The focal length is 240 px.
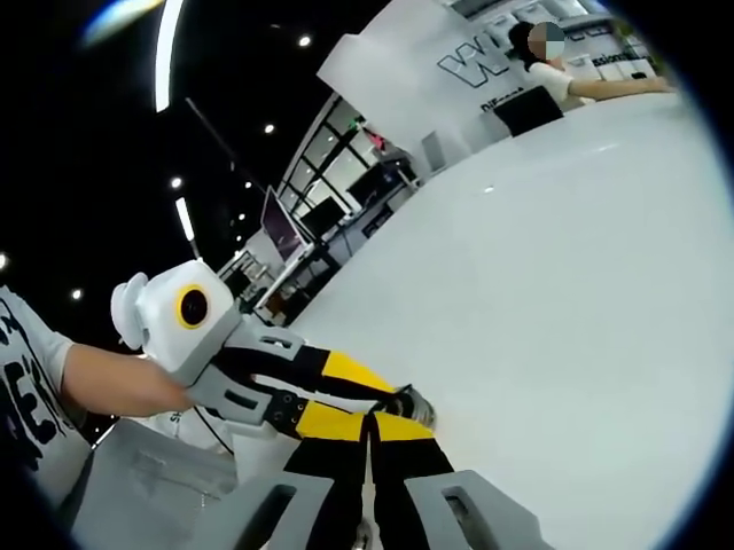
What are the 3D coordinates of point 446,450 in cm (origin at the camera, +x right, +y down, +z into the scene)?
(4.3, 8.7, 10.9)

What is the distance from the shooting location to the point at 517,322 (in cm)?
14.2

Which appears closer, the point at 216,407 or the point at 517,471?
the point at 517,471

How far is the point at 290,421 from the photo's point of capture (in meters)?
0.114

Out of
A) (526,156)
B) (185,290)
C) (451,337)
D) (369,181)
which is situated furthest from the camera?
(369,181)

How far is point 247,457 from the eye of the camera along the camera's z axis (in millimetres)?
231

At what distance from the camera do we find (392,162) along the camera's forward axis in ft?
6.674

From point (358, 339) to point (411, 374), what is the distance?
11.9 cm

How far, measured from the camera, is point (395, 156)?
1993 mm

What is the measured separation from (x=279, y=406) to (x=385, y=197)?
2100mm

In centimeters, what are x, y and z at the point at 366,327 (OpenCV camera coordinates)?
(-0.3, 4.3, 30.1)

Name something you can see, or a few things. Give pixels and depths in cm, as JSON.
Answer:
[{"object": "held wheel", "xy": [418, 405], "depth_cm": 12.5}]

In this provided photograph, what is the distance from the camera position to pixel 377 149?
2010 mm

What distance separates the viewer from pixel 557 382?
0.092m

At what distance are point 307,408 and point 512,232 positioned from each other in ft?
0.840

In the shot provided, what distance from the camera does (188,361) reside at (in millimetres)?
109

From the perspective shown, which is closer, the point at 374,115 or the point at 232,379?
the point at 232,379

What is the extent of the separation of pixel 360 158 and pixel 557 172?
312.6 centimetres
